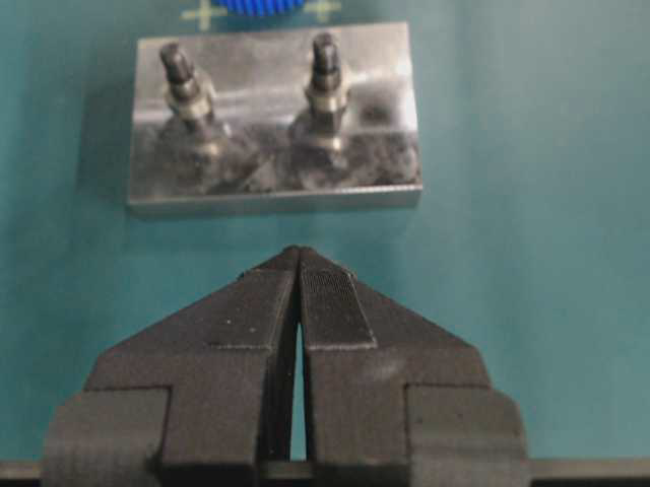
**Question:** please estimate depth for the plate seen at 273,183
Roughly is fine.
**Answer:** The plate seen at 273,183 lies at roughly 0.32 meters from the camera.

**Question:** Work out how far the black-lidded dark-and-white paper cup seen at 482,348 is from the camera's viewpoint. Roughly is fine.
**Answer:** The camera can't see the black-lidded dark-and-white paper cup from here.

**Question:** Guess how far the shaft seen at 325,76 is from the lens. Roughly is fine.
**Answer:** Relative to the camera, the shaft seen at 325,76 sits at a depth of 0.29 meters.

